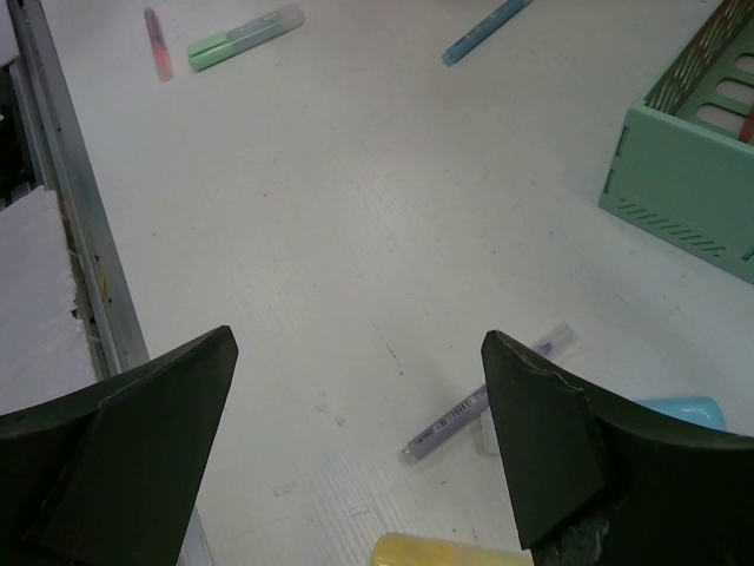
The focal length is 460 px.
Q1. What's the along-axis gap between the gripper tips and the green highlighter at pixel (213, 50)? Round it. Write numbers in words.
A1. Fifteen inches

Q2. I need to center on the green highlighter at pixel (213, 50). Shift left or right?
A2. Left

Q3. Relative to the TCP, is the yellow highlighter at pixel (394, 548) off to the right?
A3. Yes

